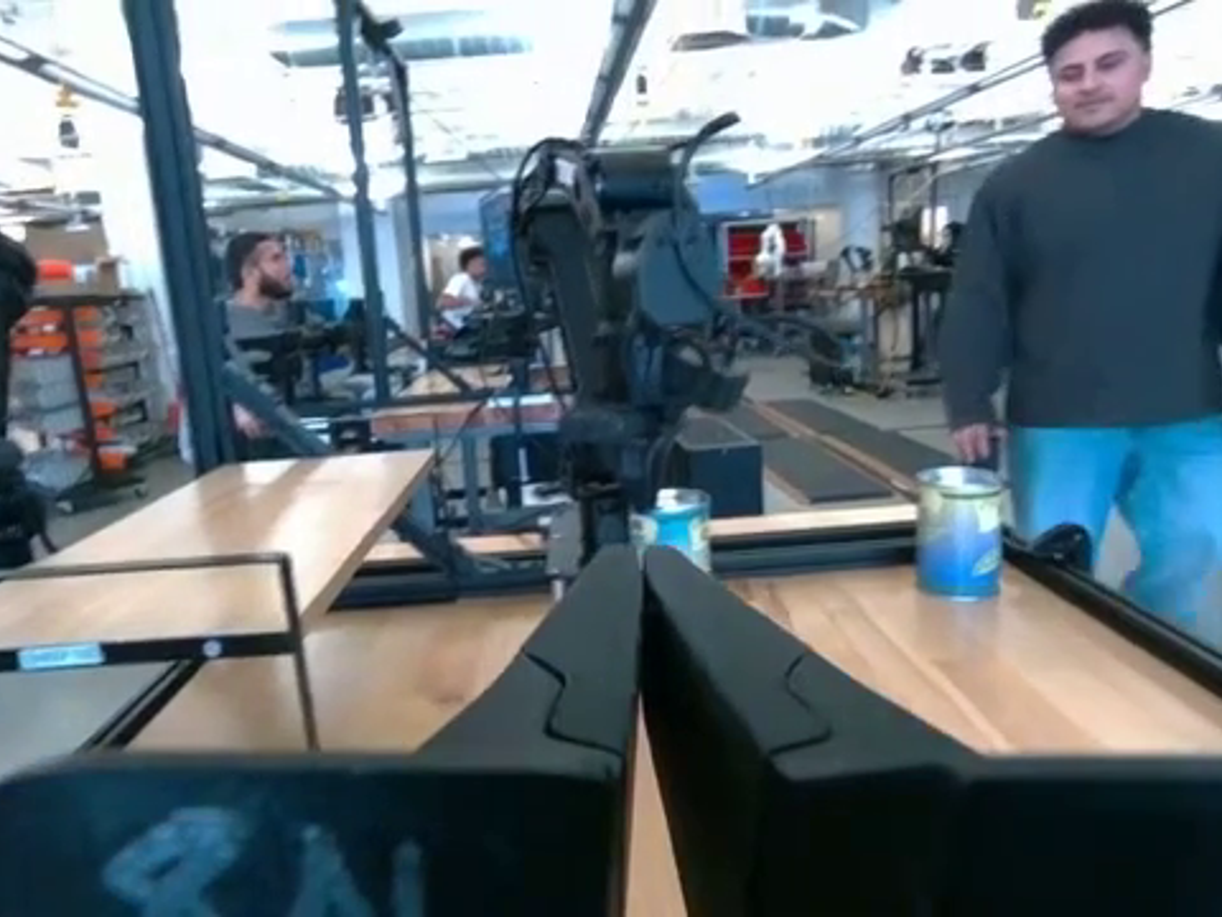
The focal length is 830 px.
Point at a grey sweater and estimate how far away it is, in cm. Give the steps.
Location: (1121, 268)
Endpoints: (1097, 139), (1128, 422)
Apparent span = sqrt((1128 - 1097)^2 + (422 - 139)^2) = 285 px
True span ≈ 48.2 cm
Depth = focal length * true span / apparent span = 830 * 48.2 / 285 = 140.4 cm
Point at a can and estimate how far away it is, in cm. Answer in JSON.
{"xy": [958, 492], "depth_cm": 67.3}
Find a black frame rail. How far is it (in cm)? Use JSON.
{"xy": [189, 650], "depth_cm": 35.9}
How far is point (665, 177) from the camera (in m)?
0.604
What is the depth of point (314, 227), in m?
4.850
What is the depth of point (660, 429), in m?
0.631
